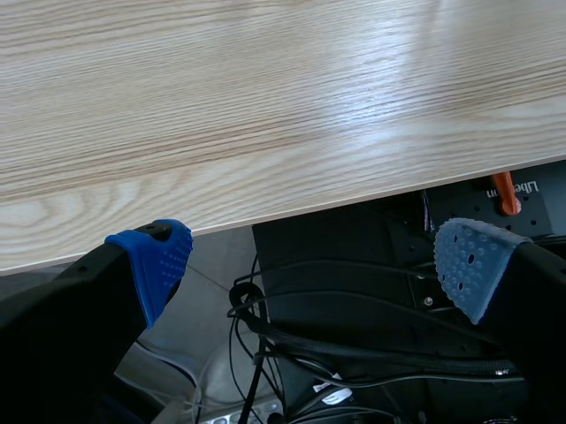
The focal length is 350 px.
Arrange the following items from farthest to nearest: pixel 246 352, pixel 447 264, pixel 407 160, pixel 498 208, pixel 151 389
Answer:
pixel 151 389, pixel 246 352, pixel 498 208, pixel 407 160, pixel 447 264

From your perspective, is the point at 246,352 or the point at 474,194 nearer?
the point at 474,194

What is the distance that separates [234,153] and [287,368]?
0.293 metres

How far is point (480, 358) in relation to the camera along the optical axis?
1.198 ft

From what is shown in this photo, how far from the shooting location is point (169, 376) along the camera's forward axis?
2.840 ft

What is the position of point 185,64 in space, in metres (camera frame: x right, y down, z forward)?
(-0.058, -0.090, 0.201)

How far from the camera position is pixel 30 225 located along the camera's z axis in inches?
7.30

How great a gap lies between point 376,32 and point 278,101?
7.3 centimetres

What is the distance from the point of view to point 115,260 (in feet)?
0.271

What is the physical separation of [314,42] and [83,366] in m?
0.197

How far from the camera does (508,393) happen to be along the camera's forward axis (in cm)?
38.7

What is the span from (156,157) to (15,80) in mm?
96

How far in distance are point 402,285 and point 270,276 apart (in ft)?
0.500

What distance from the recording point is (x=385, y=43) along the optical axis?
20.3 centimetres

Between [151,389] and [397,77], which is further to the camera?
[151,389]

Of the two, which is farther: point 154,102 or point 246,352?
point 246,352

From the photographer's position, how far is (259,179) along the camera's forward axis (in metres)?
0.190

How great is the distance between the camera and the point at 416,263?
401 millimetres

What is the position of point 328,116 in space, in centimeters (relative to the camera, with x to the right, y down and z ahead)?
(2.4, -5.8, 19.6)

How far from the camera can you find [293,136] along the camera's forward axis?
0.194m

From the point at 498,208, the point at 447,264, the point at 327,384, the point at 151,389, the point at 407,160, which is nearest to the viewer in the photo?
the point at 447,264

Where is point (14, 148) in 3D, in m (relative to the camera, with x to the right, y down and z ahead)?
(-0.151, -0.039, 0.192)

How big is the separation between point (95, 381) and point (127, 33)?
0.657ft
